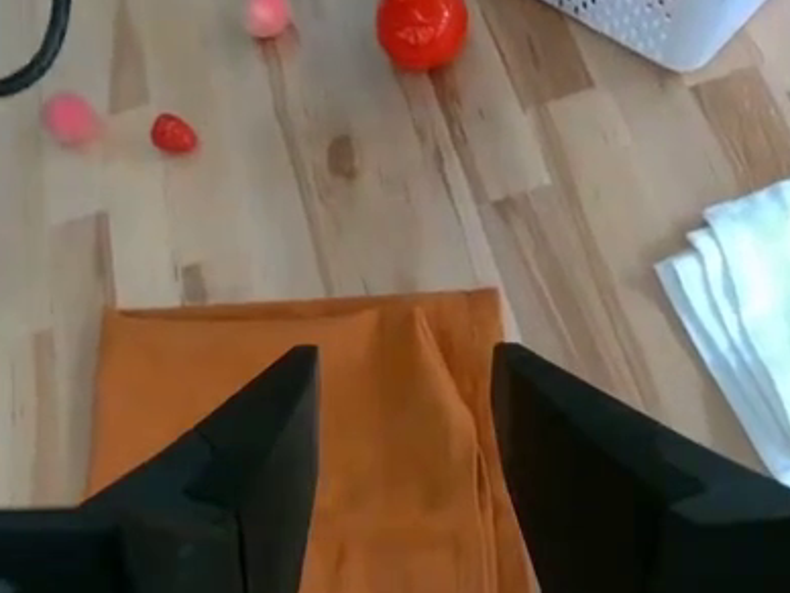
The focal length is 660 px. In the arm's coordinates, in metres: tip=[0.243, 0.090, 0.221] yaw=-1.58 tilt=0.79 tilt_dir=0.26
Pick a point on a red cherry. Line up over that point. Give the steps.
Red cherry: pixel (174, 137)
Going straight down, the gripper lands at: (500, 480)
Offset right in the image ≈ -0.184 m
Offset up in the image ≈ 0.206 m
Image right, in the arm's axes = (cos(yaw), sin(yaw)) = (cos(-1.58), sin(-1.58)) = (-0.009, -1.000)
Image up, in the arm's axes = (-sin(yaw), cos(yaw)) = (1.000, -0.009)
Move = offset right * image right + offset up * image up = -0.184 * (-0.009, -1.000) + 0.206 * (1.000, -0.009) = (0.208, 0.182) m
Target = tip + move = (0.243, 0.090) + (0.208, 0.182) = (0.451, 0.272) m
Length of the move = sqrt(0.208^2 + 0.182^2) = 0.276 m
Lined up already (within 0.02 m)? 0.276 >= 0.02, so no
